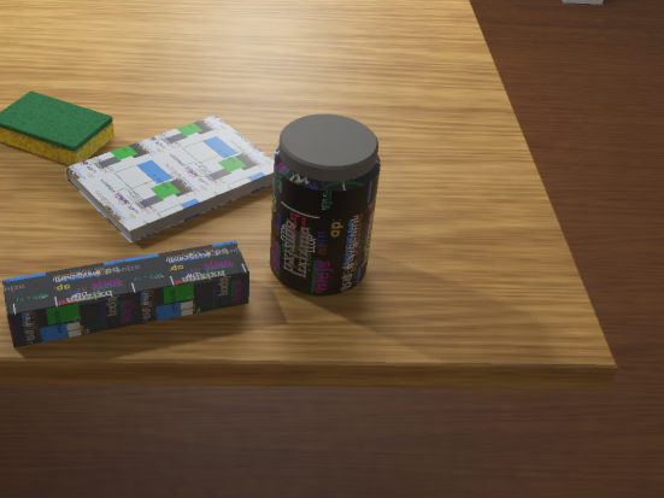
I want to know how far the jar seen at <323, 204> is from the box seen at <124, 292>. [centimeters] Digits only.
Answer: 17.2
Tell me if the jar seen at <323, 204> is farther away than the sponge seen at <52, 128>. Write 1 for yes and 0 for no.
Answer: 0
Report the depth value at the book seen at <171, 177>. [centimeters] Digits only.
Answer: 87.7
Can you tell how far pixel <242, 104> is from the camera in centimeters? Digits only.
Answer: 102.1
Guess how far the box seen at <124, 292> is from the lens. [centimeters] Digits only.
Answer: 71.8
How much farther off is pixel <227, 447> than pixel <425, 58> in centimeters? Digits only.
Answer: 46.0
